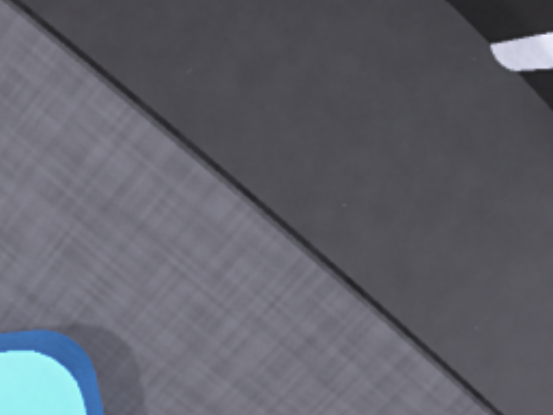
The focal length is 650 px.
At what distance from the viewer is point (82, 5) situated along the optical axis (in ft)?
2.91

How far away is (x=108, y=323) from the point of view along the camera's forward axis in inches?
10.60

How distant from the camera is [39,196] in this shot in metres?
0.26

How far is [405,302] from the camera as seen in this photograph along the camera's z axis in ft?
3.21

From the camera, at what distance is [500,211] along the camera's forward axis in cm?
96.2

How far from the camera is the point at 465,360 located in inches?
39.33

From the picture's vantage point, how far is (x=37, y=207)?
0.853 ft
